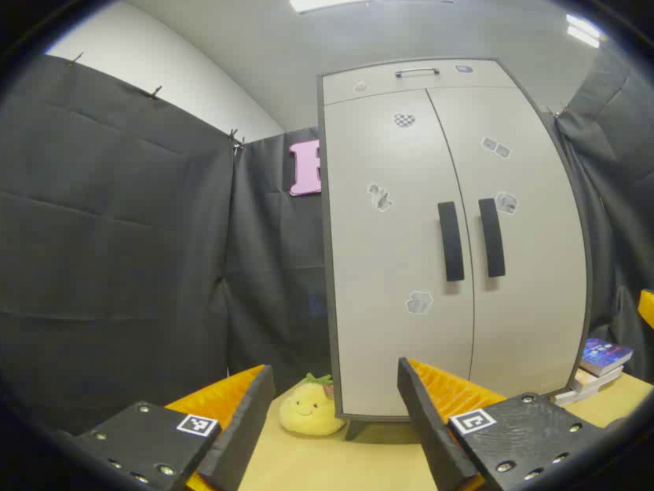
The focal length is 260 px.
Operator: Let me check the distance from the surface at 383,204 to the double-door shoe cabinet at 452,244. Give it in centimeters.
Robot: 17.8
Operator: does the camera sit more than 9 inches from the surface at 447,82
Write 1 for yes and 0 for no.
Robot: 1
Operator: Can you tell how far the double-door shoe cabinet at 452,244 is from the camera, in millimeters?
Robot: 447
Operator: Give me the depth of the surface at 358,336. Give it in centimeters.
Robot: 49.8
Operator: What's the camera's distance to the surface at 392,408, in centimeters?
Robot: 42.9
